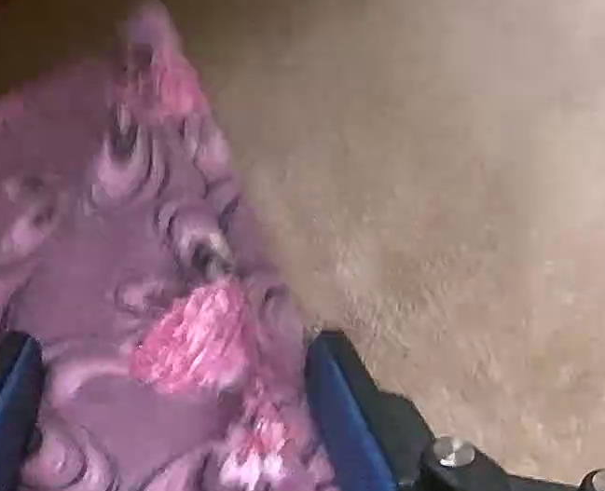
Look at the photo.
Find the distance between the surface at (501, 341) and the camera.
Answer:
0.120 m
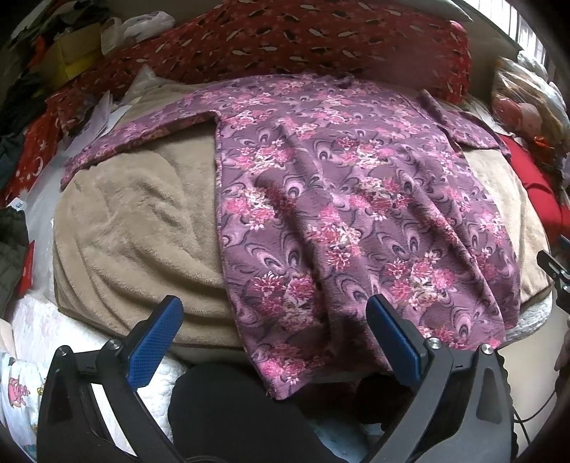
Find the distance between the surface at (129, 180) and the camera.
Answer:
0.239 m
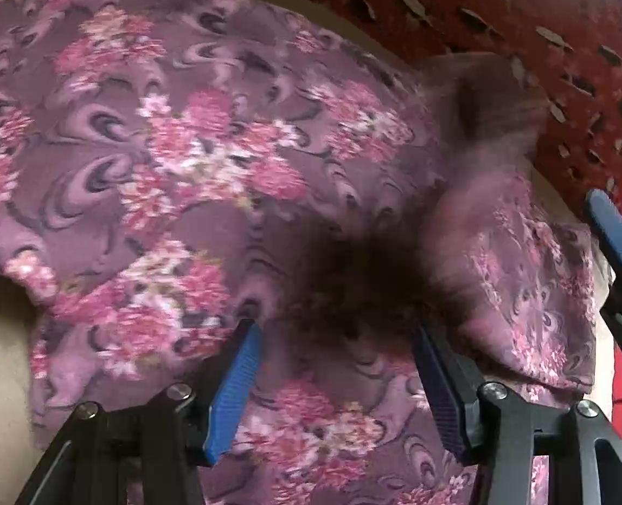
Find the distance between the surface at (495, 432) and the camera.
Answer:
0.059 m
